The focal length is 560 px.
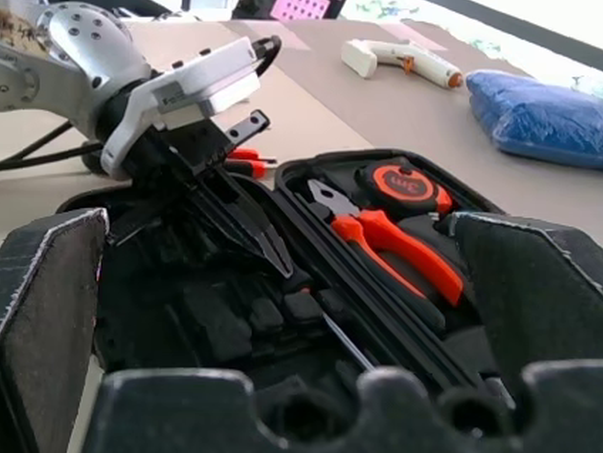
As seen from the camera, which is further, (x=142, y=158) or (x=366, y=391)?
(x=142, y=158)

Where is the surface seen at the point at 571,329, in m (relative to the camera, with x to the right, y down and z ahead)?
(0.034, 0.013, 0.074)

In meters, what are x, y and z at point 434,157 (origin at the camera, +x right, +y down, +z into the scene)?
(0.124, -0.065, 0.538)

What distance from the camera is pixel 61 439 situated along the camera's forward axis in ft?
0.235

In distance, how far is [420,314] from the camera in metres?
0.302

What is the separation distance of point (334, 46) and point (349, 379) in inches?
23.25

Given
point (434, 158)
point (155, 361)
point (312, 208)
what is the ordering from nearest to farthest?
1. point (155, 361)
2. point (312, 208)
3. point (434, 158)

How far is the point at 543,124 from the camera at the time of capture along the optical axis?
1.762 feet

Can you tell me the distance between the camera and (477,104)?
2.021 feet

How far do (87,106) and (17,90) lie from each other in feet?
0.126

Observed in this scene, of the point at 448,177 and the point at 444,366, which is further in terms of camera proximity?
the point at 448,177

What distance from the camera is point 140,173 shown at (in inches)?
12.21

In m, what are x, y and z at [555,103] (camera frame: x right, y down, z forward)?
(0.241, -0.118, 0.555)

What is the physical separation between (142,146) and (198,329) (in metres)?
0.105

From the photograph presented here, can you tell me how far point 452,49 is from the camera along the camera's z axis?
0.873m

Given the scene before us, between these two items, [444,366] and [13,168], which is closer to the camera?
[444,366]

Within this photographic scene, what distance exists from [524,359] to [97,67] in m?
0.272

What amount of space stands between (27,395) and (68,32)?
0.281 meters

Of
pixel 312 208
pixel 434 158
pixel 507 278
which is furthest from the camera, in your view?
pixel 434 158

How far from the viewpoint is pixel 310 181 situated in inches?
15.88

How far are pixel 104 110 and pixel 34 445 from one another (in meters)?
0.264

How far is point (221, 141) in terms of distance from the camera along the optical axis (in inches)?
12.75

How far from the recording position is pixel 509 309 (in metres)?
0.090
